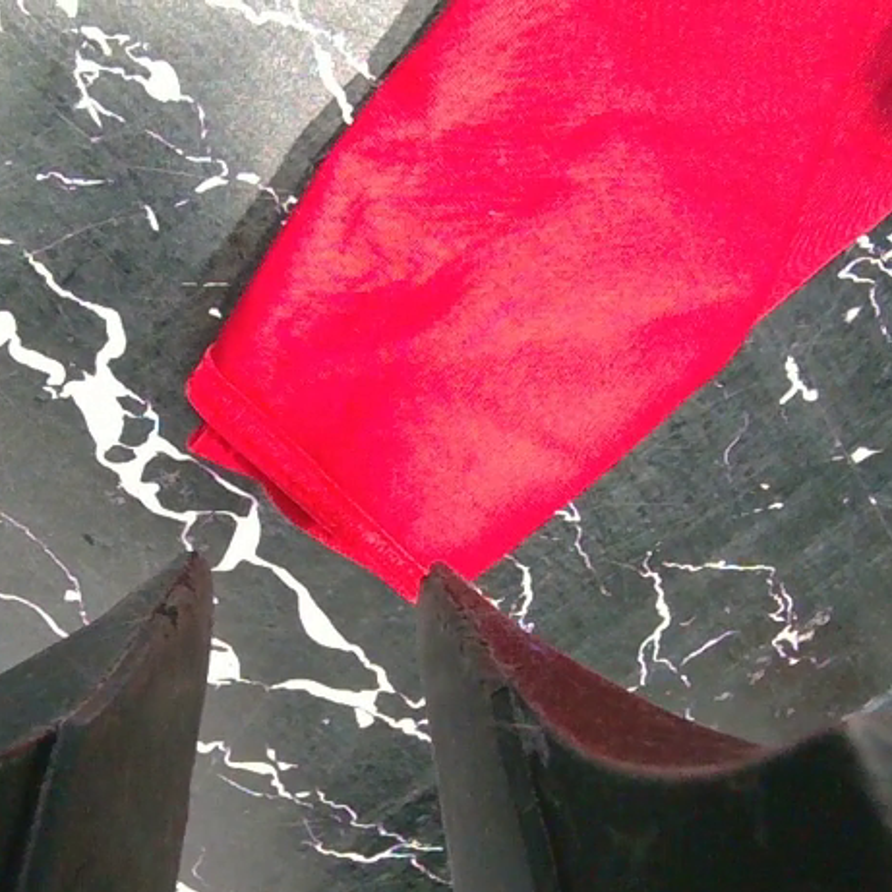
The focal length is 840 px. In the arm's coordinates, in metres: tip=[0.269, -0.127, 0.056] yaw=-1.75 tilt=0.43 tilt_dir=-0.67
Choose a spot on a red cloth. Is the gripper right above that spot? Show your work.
Red cloth: pixel (608, 163)
Spot straight below the gripper: (290, 514)
Offset right in the image ≈ 0.059 m
Offset up in the image ≈ 0.065 m
Image right, in the arm's axes = (cos(yaw), sin(yaw)) = (cos(-1.75), sin(-1.75)) = (-0.178, -0.984)
Image up, in the arm's axes = (-sin(yaw), cos(yaw)) = (0.984, -0.178)
Move = offset right × image right + offset up × image up = 0.059 × (-0.178, -0.984) + 0.065 × (0.984, -0.178) = (0.053, -0.070) m
Goal = tip + move = (0.269, -0.127) + (0.053, -0.070) = (0.322, -0.197) m
Distance to move = √(0.053² + (-0.070)²) = 0.088 m
Lined up (within 0.02 m)? 0.088 ≥ 0.02, so no
